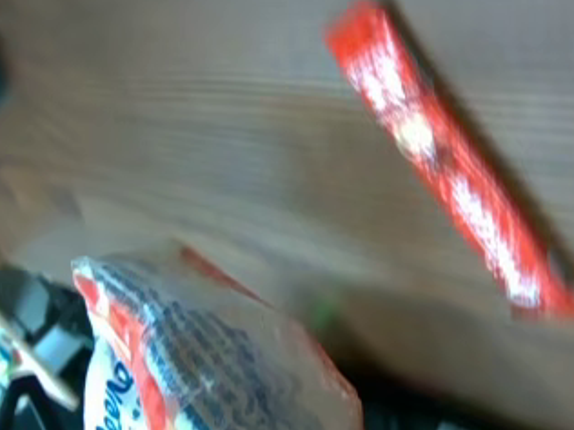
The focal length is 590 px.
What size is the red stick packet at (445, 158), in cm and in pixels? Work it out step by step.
Real span ≈ 15.3 cm
Endpoints: (345, 14), (553, 314)
Span in the image = sqrt((553 - 345)^2 + (314 - 14)^2) = 365 px
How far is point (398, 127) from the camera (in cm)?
23.8
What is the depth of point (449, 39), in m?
0.208
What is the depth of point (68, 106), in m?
0.411
